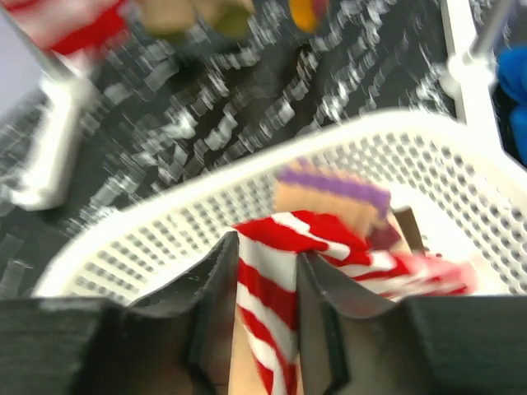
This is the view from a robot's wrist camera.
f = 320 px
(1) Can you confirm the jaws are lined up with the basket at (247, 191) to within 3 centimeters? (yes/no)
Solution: no
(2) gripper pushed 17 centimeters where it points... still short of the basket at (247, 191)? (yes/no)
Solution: no
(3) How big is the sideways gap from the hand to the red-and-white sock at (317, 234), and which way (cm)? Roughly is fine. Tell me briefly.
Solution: Roughly 2 centimeters right for the red-and-white sock at (317, 234).
